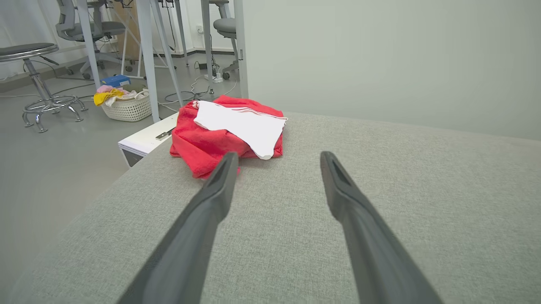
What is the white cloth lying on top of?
A red cloth
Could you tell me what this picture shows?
Two dark gripper fingers reach over a grey surface with a crumpled red and white cloth on it, with chairs, a stool and a basket on the floor behind.
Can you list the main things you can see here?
Gripper fingers, red and white fabric, a grey surface, a basket, a stool, office chairs, table legs
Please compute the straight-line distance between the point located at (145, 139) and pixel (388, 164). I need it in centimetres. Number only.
79.4
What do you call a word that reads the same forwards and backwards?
A word that reads the same in both directions is called a palindrome.
